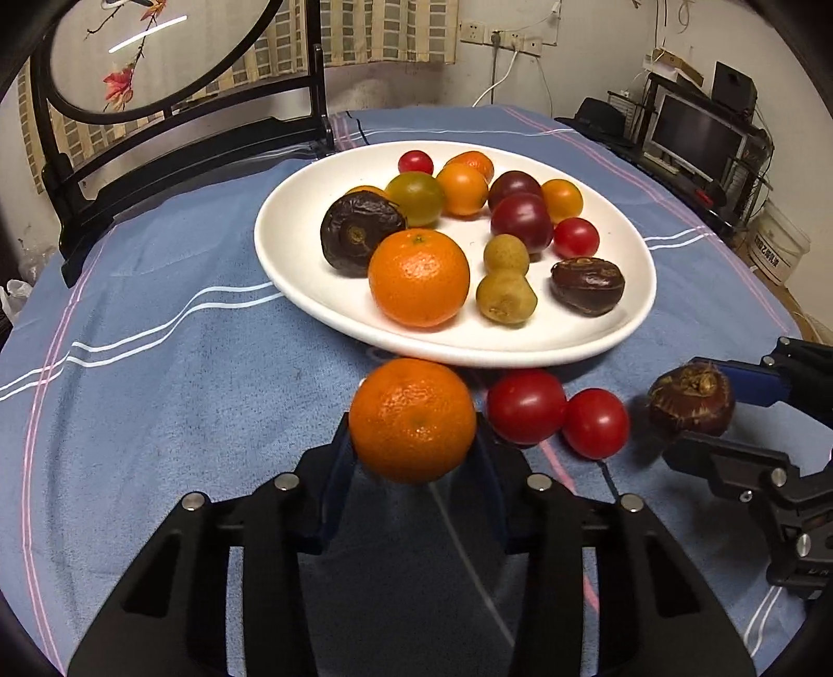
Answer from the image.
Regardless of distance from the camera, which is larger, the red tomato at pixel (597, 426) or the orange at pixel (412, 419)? The orange.
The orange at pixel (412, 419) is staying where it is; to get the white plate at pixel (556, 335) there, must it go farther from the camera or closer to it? Closer.
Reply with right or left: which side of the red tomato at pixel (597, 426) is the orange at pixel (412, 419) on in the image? Left.
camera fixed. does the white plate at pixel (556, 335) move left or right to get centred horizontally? Left.
